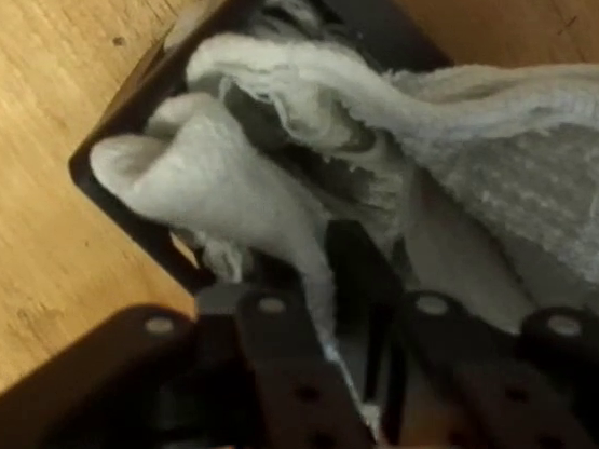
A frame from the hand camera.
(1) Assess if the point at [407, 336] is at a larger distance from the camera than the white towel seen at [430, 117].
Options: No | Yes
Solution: No
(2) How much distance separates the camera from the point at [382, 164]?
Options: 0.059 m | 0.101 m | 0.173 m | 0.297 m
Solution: 0.173 m
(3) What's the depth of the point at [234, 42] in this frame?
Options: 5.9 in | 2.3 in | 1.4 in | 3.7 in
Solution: 5.9 in
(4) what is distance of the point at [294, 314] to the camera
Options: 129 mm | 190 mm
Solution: 129 mm
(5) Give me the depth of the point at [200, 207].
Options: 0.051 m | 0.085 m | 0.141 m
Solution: 0.141 m
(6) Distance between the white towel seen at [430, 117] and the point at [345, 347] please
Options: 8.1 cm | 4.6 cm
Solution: 4.6 cm
